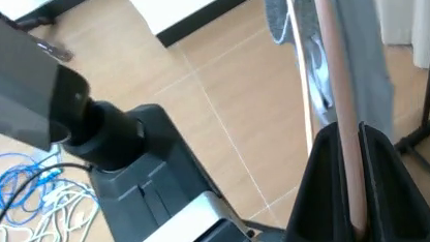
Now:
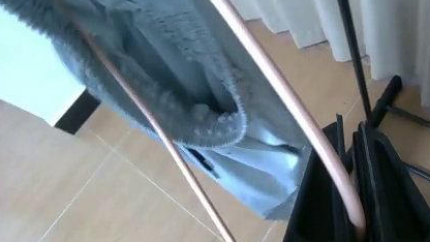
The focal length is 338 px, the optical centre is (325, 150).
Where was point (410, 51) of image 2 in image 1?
out of view
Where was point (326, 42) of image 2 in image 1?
[410, 46]
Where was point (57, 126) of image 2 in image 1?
[158, 36]
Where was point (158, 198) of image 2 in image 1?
[214, 125]
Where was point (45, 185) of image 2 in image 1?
[129, 81]
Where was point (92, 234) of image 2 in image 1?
hidden
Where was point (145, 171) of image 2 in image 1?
[212, 99]
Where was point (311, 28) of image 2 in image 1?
[402, 28]
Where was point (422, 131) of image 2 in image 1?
out of view
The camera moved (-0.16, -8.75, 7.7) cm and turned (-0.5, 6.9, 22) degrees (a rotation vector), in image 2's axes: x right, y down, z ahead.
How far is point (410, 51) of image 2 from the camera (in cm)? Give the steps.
Match in image 1: out of view, so can't triangulate
Depth ≈ 99.1 cm
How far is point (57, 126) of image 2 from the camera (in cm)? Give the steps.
Match in image 1: (158, 36)
Lens distortion: small
With the camera's turn undone = (158, 36) rotated by (0.5, -6.9, -22) degrees = (70, 109)
Shift in y = 109 − 126 = -17 px
Pixels from centre = 109 − 150 = -41 px
Depth = (focal length × move down − pixels from centre × move ahead) / shift = (338 × (-8.75) − (-41) × 7.7) / (-17) = (-2957.5 − (-315.7)) / (-17) = -2641.8 / (-17) = 155.4 cm
